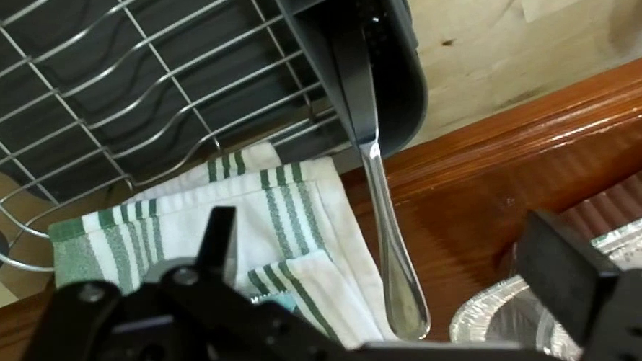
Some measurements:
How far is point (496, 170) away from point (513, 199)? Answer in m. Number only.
0.027
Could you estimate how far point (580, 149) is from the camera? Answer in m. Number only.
0.338
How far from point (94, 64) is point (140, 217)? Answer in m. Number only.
0.123
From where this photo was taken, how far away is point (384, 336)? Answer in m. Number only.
0.412
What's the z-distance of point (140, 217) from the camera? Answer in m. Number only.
0.379
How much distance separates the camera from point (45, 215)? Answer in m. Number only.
0.464
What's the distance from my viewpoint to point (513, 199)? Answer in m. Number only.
0.355
